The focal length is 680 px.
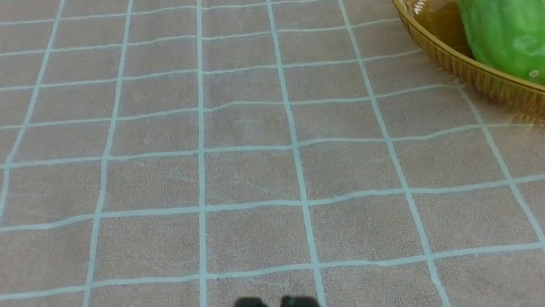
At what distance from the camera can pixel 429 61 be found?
39.5 cm

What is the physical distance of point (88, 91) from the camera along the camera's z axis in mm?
385

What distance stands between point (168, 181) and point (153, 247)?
0.140 feet

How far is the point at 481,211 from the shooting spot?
0.300m

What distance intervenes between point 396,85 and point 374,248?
0.407ft

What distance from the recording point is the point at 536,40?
0.336 m

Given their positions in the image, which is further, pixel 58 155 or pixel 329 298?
pixel 58 155

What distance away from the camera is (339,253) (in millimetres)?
285

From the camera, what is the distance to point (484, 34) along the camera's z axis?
352 mm

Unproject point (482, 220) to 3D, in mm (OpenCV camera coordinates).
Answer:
(91, 29, 296)

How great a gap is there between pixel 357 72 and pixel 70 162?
6.61 inches

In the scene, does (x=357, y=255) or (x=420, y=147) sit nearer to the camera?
(x=357, y=255)

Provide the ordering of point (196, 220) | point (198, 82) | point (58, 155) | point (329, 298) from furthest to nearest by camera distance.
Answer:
point (198, 82), point (58, 155), point (196, 220), point (329, 298)

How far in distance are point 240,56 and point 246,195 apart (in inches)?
4.86

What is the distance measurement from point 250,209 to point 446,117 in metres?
0.119

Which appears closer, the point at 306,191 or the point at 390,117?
the point at 306,191

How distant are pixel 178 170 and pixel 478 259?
0.144 m

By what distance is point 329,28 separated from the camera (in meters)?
0.433

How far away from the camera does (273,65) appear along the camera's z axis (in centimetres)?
40.0

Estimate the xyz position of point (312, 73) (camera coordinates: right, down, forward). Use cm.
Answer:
(2.3, -4.6, 39.4)

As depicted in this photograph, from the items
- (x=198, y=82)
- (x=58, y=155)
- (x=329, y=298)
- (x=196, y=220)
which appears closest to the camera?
(x=329, y=298)

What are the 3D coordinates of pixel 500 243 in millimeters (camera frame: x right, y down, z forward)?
(96, 38, 286)

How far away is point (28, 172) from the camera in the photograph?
33.2 cm
